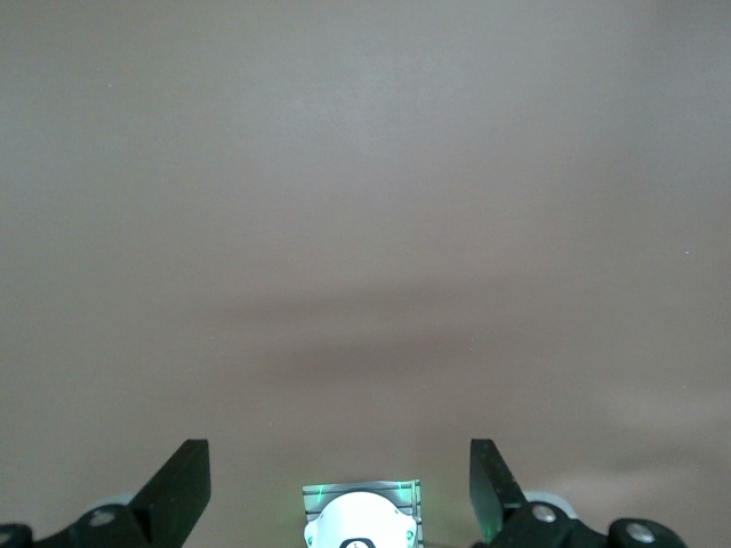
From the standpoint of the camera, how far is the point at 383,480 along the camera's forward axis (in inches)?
28.90

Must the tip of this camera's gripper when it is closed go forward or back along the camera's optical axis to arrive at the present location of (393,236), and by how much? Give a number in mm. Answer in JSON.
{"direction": "forward", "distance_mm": 475}

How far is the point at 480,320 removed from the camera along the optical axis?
67.1 cm

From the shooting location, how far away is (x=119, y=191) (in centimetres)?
61.8

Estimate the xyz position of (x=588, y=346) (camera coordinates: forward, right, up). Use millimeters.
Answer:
(684, 341, -105)

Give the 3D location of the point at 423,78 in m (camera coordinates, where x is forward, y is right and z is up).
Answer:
(0.590, 0.072, 0.269)

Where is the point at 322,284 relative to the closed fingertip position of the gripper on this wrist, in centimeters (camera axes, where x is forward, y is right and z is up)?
(49.0, -5.8, 5.4)

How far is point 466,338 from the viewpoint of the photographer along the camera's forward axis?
677 millimetres

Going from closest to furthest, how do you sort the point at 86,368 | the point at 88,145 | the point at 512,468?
the point at 88,145
the point at 86,368
the point at 512,468

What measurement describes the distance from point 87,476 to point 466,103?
83.0 centimetres

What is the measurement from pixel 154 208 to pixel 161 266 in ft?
0.277

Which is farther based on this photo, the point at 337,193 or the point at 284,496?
the point at 284,496

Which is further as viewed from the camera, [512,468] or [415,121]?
[512,468]

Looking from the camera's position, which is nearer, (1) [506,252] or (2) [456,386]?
(1) [506,252]

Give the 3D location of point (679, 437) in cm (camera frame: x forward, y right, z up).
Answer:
(72.4, 51.2, -26.2)

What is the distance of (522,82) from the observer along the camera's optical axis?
0.593 m

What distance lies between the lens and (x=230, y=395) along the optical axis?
693 mm

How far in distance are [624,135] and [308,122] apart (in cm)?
43.7

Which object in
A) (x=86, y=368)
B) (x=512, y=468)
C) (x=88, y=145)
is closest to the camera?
(x=88, y=145)

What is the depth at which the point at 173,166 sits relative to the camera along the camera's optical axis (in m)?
0.611

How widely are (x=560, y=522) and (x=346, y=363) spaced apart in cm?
59.4

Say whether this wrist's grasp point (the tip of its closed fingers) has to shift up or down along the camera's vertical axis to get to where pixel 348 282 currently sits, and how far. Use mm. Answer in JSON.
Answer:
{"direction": "up", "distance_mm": 57}

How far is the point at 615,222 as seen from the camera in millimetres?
639

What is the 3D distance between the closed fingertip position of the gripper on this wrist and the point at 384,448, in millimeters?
596

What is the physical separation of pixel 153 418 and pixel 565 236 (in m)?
0.693

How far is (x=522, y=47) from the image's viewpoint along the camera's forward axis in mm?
583

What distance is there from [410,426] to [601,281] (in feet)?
1.211
